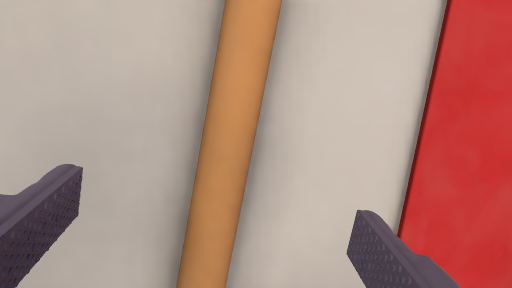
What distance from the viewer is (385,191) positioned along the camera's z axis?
0.33 m

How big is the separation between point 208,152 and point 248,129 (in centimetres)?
3.0

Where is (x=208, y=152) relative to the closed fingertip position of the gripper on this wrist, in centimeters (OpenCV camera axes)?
(-1.5, -2.7, 8.0)

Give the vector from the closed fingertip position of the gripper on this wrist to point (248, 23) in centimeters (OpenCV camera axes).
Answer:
(1.2, -10.6, 5.9)

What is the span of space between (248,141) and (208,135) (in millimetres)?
27

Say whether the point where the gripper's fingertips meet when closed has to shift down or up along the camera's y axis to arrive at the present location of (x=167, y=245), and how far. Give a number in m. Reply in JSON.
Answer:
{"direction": "down", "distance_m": 0.045}

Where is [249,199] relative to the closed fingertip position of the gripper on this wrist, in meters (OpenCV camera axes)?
(0.012, 0.010, 0.122)

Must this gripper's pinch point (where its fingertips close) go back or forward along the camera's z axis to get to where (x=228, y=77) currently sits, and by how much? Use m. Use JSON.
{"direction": "forward", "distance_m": 0.067}

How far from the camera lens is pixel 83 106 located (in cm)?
30.3

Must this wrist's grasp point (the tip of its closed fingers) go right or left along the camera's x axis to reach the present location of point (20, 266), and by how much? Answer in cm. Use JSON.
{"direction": "left", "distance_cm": 6.0}

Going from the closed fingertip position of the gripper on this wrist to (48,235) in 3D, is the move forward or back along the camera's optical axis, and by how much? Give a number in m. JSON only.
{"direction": "back", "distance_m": 0.043}

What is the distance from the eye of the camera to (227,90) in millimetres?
274

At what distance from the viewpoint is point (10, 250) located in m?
0.13

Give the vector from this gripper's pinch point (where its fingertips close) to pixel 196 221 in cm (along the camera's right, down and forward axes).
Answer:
(-2.4, 2.1, 9.0)

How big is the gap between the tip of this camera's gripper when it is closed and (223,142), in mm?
82

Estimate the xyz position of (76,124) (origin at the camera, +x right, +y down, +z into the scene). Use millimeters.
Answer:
(-127, -14, 306)

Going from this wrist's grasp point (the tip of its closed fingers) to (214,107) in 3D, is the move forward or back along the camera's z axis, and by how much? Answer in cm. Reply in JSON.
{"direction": "forward", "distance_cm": 7.4}

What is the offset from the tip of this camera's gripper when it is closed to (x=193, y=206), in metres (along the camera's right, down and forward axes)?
(-0.026, 0.011, 0.092)

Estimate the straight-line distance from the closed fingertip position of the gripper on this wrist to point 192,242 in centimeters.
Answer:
10.3

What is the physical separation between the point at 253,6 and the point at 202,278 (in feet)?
0.60
